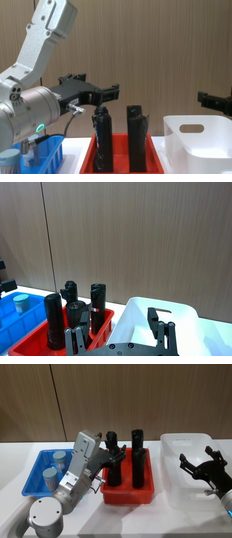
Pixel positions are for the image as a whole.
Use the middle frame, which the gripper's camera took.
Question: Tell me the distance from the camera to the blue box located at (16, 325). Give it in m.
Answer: about 0.425 metres

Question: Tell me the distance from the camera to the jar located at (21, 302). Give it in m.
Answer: about 0.510 metres

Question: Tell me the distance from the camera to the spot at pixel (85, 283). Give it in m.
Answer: about 0.675 metres

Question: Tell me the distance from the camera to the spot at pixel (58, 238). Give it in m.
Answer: about 0.649 metres

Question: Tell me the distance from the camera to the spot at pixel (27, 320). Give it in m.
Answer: about 0.464 metres

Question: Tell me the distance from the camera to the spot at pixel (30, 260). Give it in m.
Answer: about 0.733 metres

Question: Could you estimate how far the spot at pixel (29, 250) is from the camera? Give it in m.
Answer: about 0.719 metres

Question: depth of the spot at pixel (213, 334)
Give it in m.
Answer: about 0.479 metres

